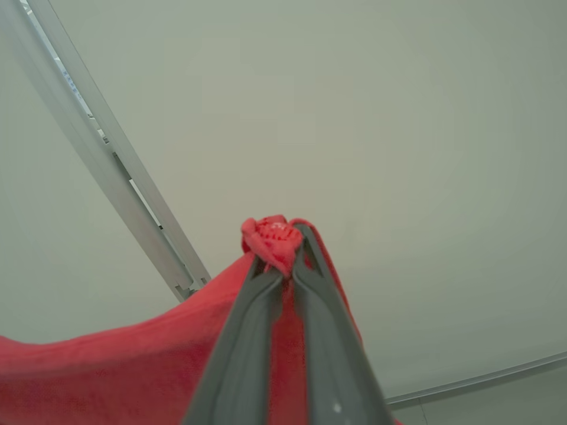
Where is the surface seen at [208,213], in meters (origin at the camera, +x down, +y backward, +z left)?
(0.003, -0.450, 0.116)

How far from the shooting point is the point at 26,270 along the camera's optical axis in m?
0.497

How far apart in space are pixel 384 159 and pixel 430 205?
102mm

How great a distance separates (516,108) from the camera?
1.257 ft

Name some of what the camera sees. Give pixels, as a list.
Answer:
- garment (77, 372)

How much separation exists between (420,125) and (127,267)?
50.8cm

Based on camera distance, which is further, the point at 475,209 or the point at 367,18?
the point at 475,209

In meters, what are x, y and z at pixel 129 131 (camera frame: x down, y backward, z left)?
(-0.117, -0.411, 0.221)

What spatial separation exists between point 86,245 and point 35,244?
0.304ft

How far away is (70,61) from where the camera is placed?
382 mm

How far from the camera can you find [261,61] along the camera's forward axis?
0.370 m

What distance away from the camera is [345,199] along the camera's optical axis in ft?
1.424

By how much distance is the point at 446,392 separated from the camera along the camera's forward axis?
559 mm

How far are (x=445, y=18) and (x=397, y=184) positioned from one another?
21.1cm

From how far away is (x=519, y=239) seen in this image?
452 millimetres

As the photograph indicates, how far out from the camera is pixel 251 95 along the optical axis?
1.266 ft

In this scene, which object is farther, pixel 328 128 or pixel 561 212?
pixel 561 212

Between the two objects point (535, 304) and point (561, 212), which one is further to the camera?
point (535, 304)
